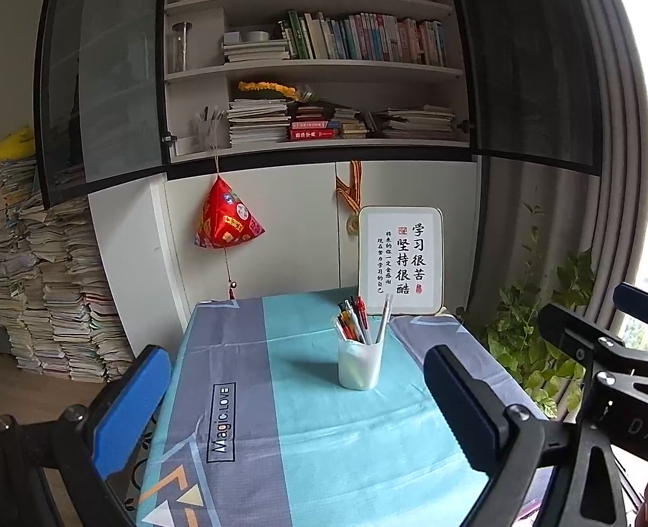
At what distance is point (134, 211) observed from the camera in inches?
29.93

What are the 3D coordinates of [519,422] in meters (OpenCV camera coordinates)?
(0.055, 0.043, 0.063)

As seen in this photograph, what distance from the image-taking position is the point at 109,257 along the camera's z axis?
0.79 m

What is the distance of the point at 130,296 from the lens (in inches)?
33.46

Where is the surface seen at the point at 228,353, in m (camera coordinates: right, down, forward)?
(-0.182, 0.174, 0.550)

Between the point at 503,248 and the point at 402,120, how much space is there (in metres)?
0.59

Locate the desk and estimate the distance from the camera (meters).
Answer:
(324, 458), 0.340 meters

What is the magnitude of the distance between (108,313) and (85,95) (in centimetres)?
80.5

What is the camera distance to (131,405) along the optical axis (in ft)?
0.24

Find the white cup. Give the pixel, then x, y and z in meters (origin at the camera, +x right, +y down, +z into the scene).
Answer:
[360,363], at (0.056, 0.150, 0.438)

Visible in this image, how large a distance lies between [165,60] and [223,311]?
2.605 feet

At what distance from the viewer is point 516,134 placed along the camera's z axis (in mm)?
753

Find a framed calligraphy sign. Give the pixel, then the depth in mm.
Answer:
(400, 259), 664 mm

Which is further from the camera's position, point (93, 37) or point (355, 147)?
point (355, 147)

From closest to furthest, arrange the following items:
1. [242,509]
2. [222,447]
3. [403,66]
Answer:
[242,509]
[222,447]
[403,66]

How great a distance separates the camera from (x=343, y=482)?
0.30 meters

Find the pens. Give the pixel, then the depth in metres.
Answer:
(357, 321), 0.467 metres

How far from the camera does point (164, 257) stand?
2.731 ft

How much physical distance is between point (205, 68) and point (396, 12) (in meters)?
0.73

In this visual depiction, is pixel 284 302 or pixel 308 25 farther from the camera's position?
pixel 308 25

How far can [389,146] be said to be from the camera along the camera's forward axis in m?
0.91
